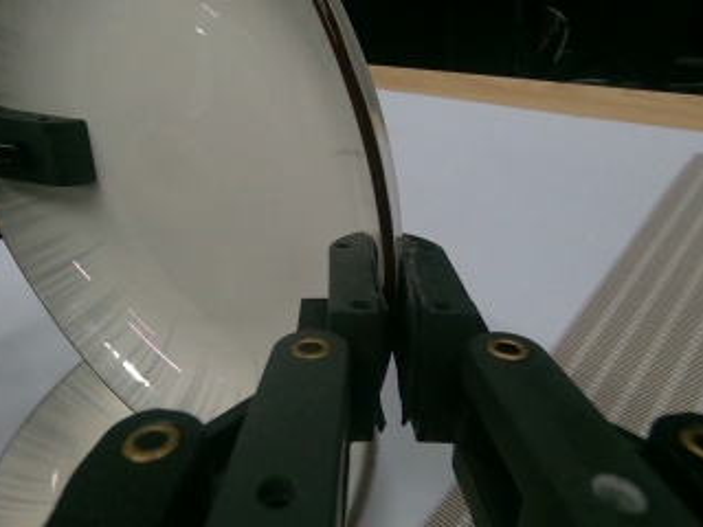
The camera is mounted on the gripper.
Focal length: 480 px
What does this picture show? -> It shows a robot gripper pinching the rim of a glossy, pale plate above a light-coloured surface.
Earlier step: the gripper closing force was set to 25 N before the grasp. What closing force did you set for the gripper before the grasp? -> I set the closing force to 25 N.
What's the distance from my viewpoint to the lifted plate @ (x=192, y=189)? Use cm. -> The range from the camera to the lifted plate @ (x=192, y=189) is 16.2cm.
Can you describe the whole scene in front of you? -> My dark gripper fingers are closed on the rim of a shiny, pale plate that is held up on its edge, with another similar plate partly visible below it. The surface underneath is pale, with a woven, striped mat on the right. A light wooden edge runs along the back, with a dark area beyond it.
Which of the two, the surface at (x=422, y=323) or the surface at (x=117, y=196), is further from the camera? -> Comparing how far the surface at (x=422, y=323) and the surface at (x=117, y=196) are from the camera, the farther is the surface at (x=117, y=196).
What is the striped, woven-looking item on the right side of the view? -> It looks like a woven mat.
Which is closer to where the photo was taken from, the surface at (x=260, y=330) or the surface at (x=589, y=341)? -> Weighing the surface at (x=260, y=330) against the surface at (x=589, y=341) for camera distance, the nearer is the surface at (x=260, y=330).
